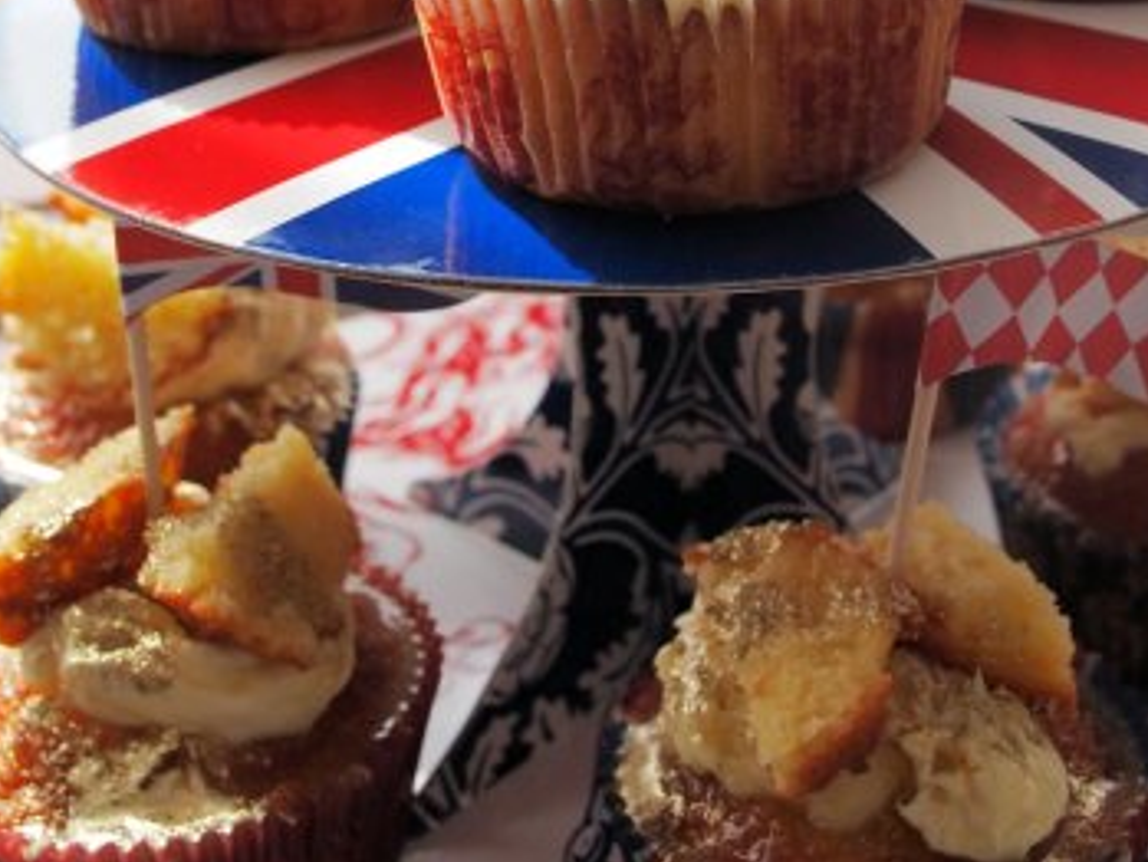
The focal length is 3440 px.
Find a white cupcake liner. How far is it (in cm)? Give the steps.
Location: (695, 57)
Opposite edges: (439, 70), (952, 50)
Apparent size = √((952 - 439)² + (70 - 50)²) = 513 px
Actual size ≈ 6.0 cm
Distance = focal length × actual size / apparent size = 3440 × 6.0 / 513 = 40.2 cm
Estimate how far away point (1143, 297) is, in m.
0.420
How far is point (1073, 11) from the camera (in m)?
0.448
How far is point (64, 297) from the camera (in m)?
0.511
